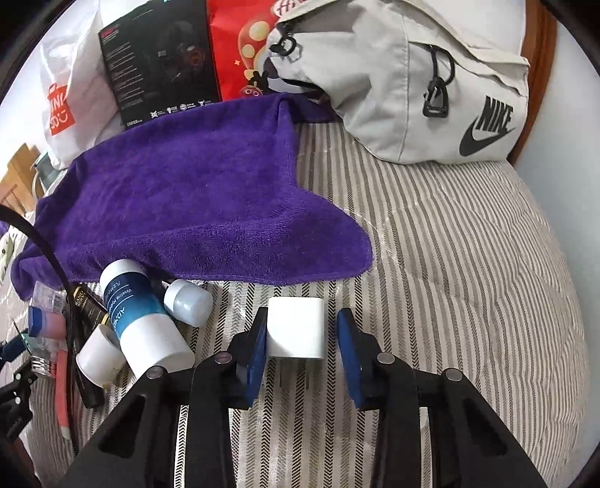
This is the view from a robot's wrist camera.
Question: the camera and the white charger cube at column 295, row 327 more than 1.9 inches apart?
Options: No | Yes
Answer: Yes

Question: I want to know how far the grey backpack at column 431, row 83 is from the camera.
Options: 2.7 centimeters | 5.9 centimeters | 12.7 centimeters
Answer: 12.7 centimeters

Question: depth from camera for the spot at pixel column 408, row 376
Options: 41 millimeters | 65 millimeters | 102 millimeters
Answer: 65 millimeters

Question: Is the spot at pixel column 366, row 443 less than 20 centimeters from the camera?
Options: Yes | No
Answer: Yes

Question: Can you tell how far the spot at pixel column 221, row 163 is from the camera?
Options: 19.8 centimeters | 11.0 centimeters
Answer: 19.8 centimeters

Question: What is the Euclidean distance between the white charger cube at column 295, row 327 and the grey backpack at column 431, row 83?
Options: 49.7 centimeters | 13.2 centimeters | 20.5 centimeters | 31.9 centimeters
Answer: 20.5 centimeters

